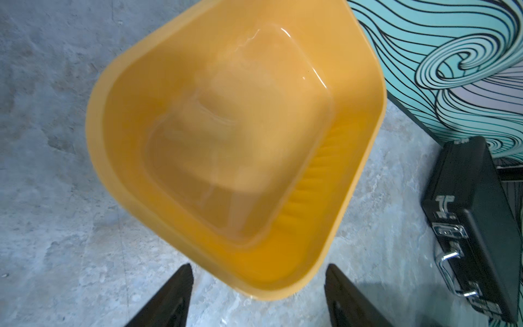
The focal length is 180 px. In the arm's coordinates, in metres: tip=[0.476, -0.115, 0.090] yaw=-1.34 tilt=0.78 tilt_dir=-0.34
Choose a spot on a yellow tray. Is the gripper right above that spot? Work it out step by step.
Yellow tray: at (260, 77)
Spot straight below the gripper: (218, 242)
Offset right in the picture ≈ 0.041 m
Offset up in the picture ≈ 0.159 m
Picture right, in the arm's axes = (cos(yaw), sin(yaw)) = (cos(-1.34), sin(-1.34)) = (0.229, -0.973)
Picture up, in the arm's axes = (-sin(yaw), cos(yaw)) = (0.973, 0.229)
Move = offset right * picture right + offset up * picture up = 0.041 * (0.229, -0.973) + 0.159 * (0.973, 0.229) = (0.164, -0.003) m
Goal = tip + move = (0.476, -0.115) + (0.164, -0.003) = (0.640, -0.118) m
Length of the move = sqrt(0.164^2 + (-0.003)^2) = 0.164 m
Lined up (within 0.02 m)? 0.164 >= 0.02, so no
